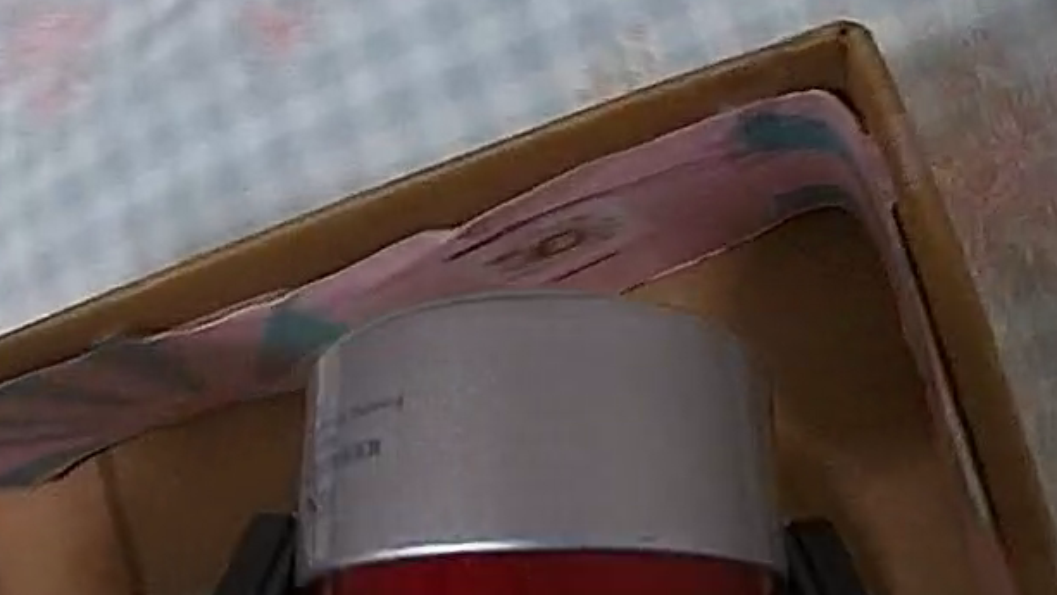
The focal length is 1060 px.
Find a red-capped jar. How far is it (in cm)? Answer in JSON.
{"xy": [537, 480], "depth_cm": 9.4}
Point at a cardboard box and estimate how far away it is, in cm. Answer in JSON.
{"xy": [154, 511], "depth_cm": 27.1}
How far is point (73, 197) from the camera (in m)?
0.291
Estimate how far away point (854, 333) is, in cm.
21.5
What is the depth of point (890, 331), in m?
0.213
